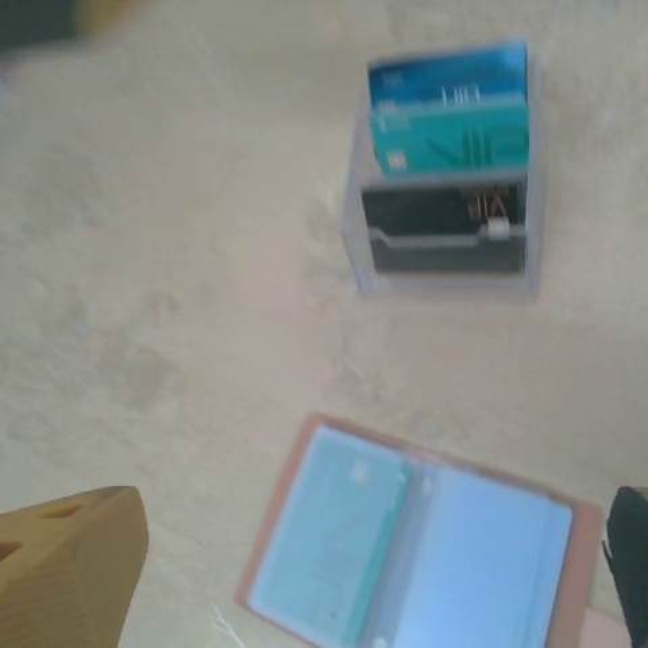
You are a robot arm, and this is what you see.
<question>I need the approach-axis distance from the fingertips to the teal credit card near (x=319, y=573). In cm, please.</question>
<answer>10.8 cm</answer>
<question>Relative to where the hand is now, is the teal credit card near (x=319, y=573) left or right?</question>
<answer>left</answer>
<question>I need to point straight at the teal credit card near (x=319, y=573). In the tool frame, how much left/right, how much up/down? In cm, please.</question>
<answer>left by 2.9 cm / down by 15.6 cm</answer>
